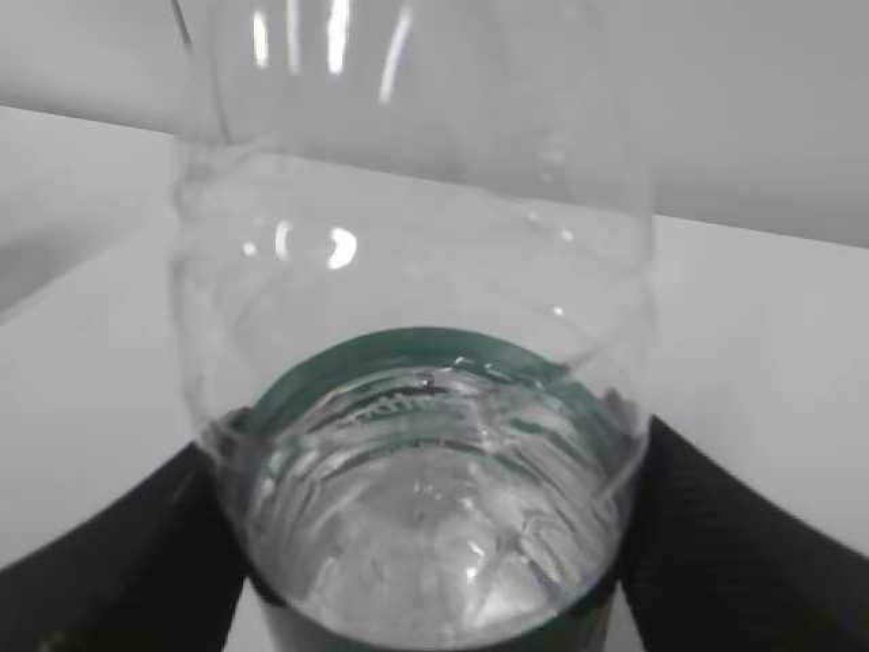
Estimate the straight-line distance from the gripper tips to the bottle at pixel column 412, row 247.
About 20.0 cm.
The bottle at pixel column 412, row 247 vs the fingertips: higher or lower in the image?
Higher.
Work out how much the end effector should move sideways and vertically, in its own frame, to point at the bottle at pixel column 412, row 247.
0.5 cm left and 3.4 cm down.
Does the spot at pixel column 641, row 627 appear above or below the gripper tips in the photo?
Below.
